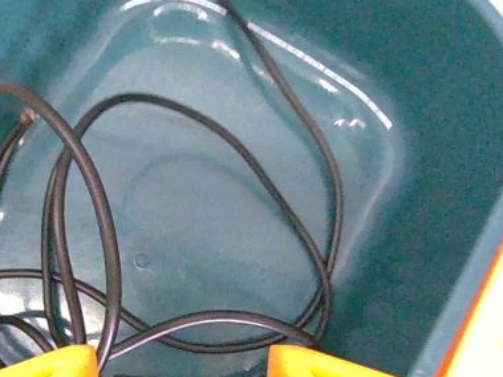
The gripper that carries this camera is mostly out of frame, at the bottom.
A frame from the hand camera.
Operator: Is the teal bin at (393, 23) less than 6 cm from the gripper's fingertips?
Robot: No.
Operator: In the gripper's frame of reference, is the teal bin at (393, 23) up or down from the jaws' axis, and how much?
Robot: Up 4.2 cm.
